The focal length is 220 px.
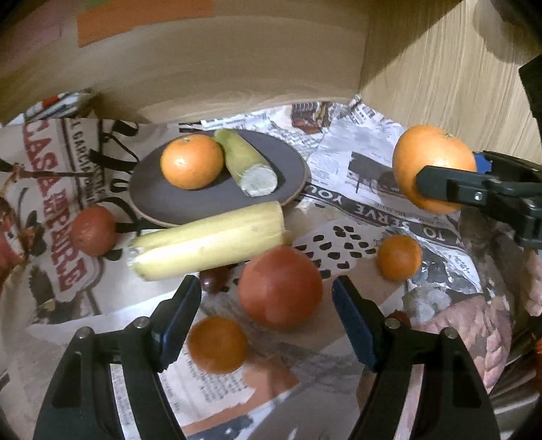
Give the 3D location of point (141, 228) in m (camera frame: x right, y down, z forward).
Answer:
(-0.120, 0.008, 0.179)

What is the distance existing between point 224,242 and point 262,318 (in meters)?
0.049

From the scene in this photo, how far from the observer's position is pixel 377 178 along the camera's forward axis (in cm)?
26.0

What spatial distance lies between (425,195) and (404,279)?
0.071 metres

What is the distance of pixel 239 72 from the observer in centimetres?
29.4

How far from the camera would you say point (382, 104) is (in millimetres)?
358

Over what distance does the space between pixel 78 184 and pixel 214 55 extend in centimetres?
26.1

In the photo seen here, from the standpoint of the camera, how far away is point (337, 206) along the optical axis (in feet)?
0.698

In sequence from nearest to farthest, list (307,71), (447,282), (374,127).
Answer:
(447,282) < (307,71) < (374,127)

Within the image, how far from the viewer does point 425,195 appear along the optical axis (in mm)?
103

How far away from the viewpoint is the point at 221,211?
0.191 meters

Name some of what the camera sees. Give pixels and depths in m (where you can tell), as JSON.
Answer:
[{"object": "cloth bag", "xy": [34, 191]}, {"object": "newspaper", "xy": [427, 277], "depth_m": 0.150}, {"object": "big red tomato", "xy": [279, 287], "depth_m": 0.104}, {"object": "dark round plate", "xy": [180, 202], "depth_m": 0.198}, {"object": "dark small fruit", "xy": [214, 279], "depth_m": 0.145}]

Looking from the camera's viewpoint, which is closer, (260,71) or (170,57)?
(170,57)

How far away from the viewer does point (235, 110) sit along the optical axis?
13.36 inches

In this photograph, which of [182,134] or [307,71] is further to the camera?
[307,71]

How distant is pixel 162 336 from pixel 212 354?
4.1 centimetres

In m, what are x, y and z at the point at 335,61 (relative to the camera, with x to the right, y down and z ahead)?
(0.128, -0.311, 0.336)

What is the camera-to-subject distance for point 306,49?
301 millimetres
